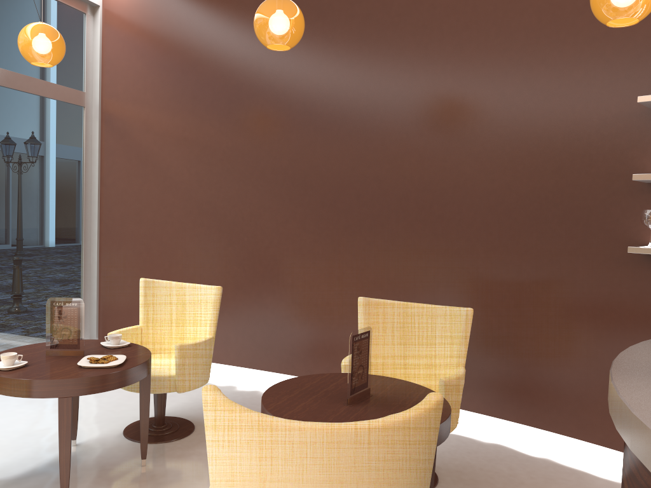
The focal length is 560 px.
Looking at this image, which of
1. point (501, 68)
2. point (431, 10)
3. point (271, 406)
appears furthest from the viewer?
point (431, 10)

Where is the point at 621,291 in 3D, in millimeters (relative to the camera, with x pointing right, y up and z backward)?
(1863, -298, -3550)

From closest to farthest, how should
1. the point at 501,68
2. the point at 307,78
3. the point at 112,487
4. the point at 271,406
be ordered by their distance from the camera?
the point at 271,406 < the point at 112,487 < the point at 501,68 < the point at 307,78

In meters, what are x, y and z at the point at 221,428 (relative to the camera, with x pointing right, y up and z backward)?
(-0.30, -0.53, -1.60)

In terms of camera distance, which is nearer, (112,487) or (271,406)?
(271,406)

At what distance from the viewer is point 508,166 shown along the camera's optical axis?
4.00 metres

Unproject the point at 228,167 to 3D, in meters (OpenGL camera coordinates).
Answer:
(-0.89, 0.70, -5.15)

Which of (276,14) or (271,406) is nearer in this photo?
(271,406)

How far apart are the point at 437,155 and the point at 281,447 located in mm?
3194

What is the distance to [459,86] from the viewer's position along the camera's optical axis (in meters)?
4.19

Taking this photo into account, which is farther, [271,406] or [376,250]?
[376,250]

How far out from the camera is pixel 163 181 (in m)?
5.41

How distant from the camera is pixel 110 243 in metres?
5.66

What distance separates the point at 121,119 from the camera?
5551 millimetres

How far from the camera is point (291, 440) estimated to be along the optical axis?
150 centimetres

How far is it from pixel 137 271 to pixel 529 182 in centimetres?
374

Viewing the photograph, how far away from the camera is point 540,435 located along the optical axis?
4.00 m

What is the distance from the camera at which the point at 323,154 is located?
476 centimetres

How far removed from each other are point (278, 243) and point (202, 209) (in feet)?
2.78

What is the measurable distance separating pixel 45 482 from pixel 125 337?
43.3 inches

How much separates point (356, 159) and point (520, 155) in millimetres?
1307

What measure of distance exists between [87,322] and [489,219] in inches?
160

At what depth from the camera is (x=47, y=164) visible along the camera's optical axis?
5.15 m
